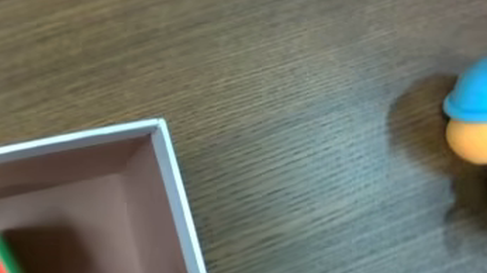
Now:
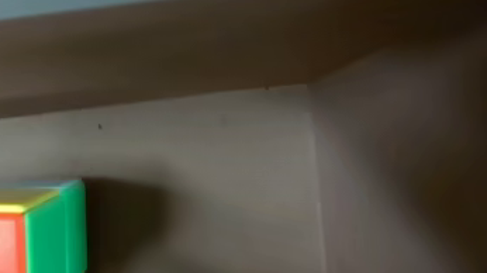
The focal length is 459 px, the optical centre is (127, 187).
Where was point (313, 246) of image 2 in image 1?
out of view
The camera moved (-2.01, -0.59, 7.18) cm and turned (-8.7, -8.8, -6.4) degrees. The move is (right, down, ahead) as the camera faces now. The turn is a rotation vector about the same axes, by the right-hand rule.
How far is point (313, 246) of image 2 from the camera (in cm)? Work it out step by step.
Match in image 1: out of view, so can't triangulate
Depth: about 12.9 cm
